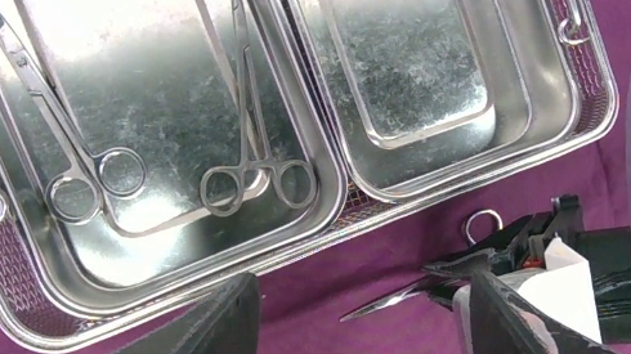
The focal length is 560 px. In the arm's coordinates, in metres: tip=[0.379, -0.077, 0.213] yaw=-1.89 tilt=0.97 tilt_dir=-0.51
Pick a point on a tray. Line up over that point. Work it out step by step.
Tray: pixel (66, 301)
Going straight down, the gripper lands at: (293, 266)
Offset right in the picture ≈ -0.105 m
Offset up in the picture ≈ -0.016 m
Picture right, in the arm's axes = (cos(yaw), sin(yaw)) = (cos(-1.89), sin(-1.89)) = (-0.314, -0.949)
Picture up, in the arm's axes = (-sin(yaw), cos(yaw)) = (0.949, -0.314)
Move = offset right × picture right + offset up × picture up = -0.105 × (-0.314, -0.949) + (-0.016) × (0.949, -0.314) = (0.018, 0.105) m
New position = tip + move = (0.379, -0.077) + (0.018, 0.105) = (0.397, 0.028) m
Length of the move = √(0.018² + 0.105²) = 0.107 m
Lined up before moving (within 0.02 m)? 0.107 ≥ 0.02, so no
